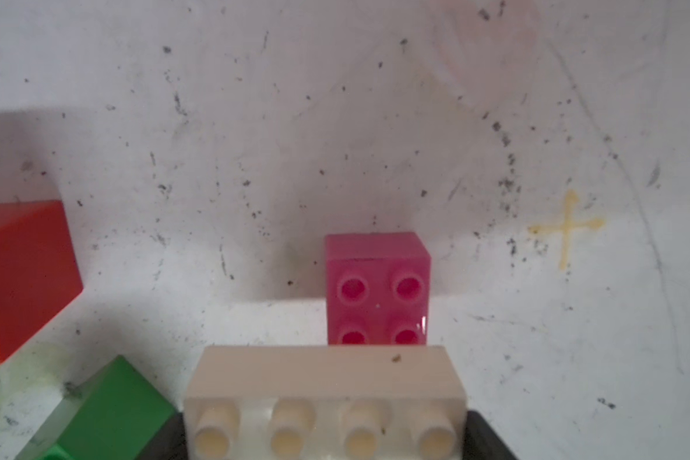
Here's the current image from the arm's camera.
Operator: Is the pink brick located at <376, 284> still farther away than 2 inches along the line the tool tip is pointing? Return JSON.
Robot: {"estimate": false}
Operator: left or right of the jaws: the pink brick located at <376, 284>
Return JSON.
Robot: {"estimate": "right"}
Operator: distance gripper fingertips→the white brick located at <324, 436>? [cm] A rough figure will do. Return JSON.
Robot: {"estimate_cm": 1}
